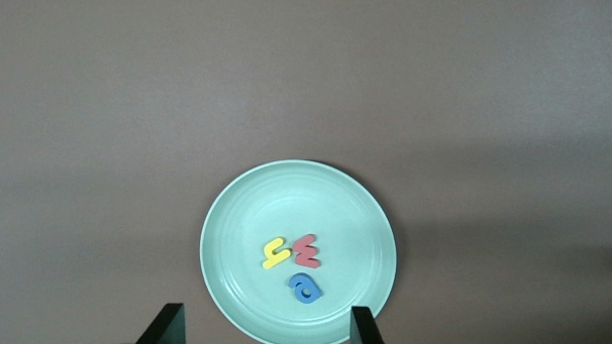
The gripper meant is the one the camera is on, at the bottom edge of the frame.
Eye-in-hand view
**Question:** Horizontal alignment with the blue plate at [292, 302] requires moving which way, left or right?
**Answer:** right

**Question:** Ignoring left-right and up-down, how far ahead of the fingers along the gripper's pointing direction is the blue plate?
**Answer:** 10.0 inches

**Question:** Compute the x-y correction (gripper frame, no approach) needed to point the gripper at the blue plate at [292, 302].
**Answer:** right 0.4 inches; down 3.4 inches

